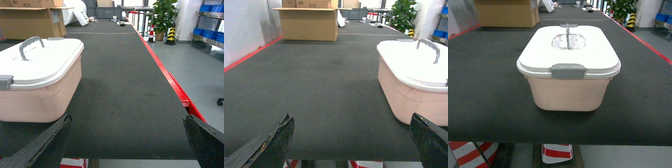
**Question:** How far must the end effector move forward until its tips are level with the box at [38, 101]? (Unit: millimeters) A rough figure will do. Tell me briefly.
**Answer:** Still 179 mm.

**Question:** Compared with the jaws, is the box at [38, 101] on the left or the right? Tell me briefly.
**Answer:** That's left.

